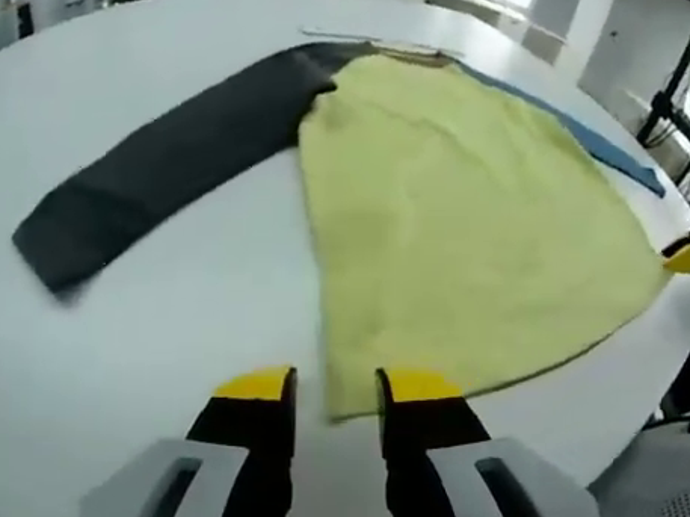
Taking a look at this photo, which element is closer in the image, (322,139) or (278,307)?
(278,307)

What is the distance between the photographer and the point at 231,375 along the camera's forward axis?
0.12 meters

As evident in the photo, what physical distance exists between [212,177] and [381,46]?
36.4cm

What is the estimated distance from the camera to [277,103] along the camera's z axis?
24.0 centimetres

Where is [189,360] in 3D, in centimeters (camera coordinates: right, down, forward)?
(-6.8, 4.6, 12.4)

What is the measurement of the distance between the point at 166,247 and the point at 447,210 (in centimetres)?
17.2

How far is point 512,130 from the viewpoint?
29.4 cm

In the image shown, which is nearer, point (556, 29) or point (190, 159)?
point (190, 159)

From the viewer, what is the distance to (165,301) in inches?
5.42

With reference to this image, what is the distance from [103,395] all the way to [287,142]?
0.20 m

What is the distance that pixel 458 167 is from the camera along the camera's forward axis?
0.762 ft

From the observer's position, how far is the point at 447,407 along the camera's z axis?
0.08 m

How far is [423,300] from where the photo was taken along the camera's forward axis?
16.0cm

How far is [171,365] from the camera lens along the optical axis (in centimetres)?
12.1

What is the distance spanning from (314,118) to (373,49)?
8.40 inches

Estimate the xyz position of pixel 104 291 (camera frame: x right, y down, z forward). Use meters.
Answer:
(-0.125, 0.020, 0.133)

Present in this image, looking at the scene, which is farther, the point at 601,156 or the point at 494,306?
the point at 601,156
